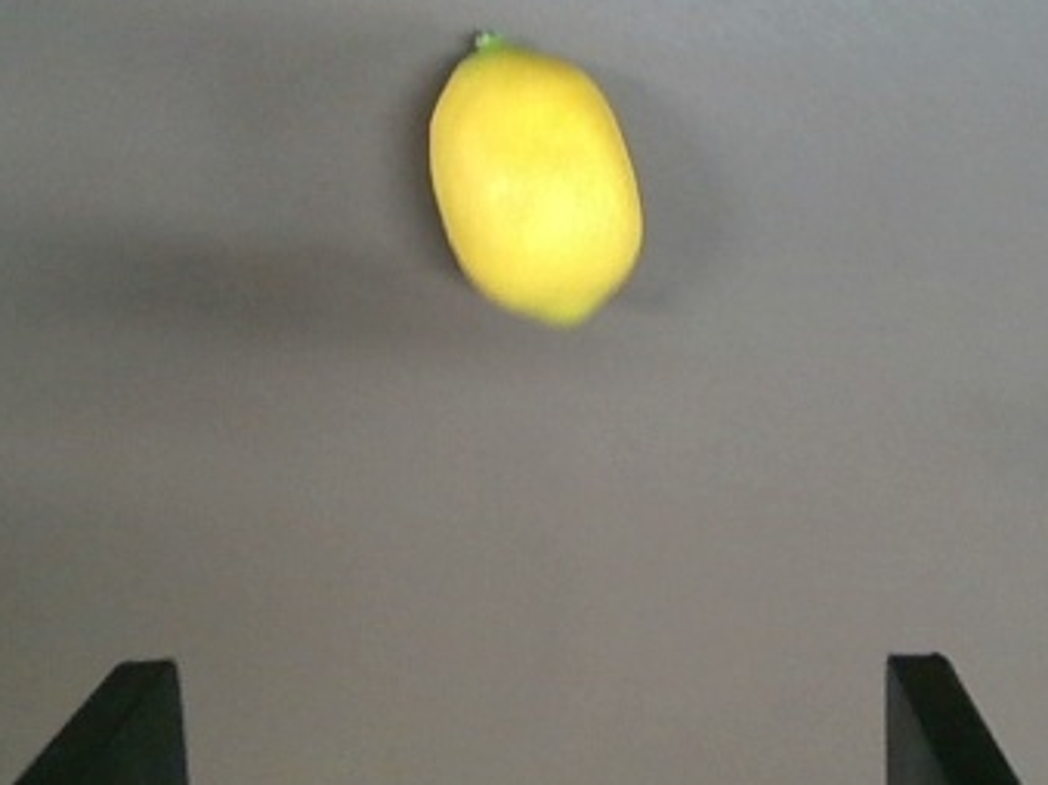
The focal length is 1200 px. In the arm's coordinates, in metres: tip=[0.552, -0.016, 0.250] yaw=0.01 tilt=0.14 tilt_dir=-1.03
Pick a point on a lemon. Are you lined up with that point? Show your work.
Lemon: pixel (530, 156)
Going straight down, the gripper lands at: (525, 286)
Error right in the picture ≈ 0.002 m
Error up in the picture ≈ 0.039 m
Picture right, in the arm's axes = (cos(yaw), sin(yaw)) = (cos(0.01), sin(0.01)) = (1.000, 0.010)
Picture up, in the arm's axes = (-sin(yaw), cos(yaw)) = (-0.010, 1.000)
Move = error right × picture right + error up × picture up = 0.002 × (1.000, 0.010) + 0.039 × (-0.010, 1.000) = (0.002, 0.039) m
Target = tip + move = (0.552, -0.016) + (0.002, 0.039) = (0.554, 0.023) m
Length of the move = √(0.002² + 0.039²) = 0.039 m
Lined up (within 0.02 m)? 0.039 ≥ 0.02, so no
